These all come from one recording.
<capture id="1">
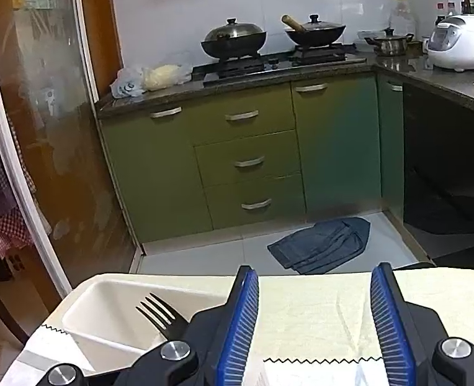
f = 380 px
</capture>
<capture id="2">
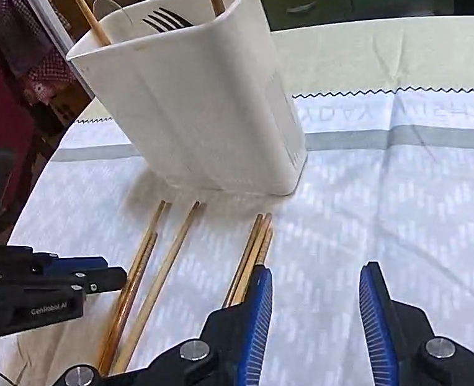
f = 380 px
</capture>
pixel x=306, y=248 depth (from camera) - 26.5 cm
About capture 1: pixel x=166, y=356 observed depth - 8.2 cm
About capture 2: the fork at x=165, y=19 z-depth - 25.8 cm
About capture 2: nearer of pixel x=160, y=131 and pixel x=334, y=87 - pixel x=160, y=131
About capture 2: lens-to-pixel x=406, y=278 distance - 22.1 cm
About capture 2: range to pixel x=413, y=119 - 29.5 cm
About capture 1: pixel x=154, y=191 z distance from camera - 182.8 cm
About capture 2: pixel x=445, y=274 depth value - 21.1 cm
